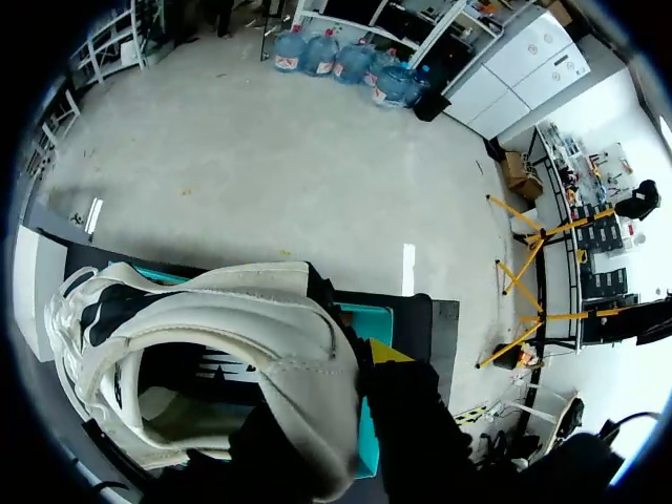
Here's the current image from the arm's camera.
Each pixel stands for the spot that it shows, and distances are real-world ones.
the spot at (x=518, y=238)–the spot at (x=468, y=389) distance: 161cm.
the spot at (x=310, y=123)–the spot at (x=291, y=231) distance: 84cm.
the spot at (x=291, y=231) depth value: 118cm.
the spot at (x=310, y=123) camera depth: 135cm.
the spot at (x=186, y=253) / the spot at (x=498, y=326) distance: 235cm.
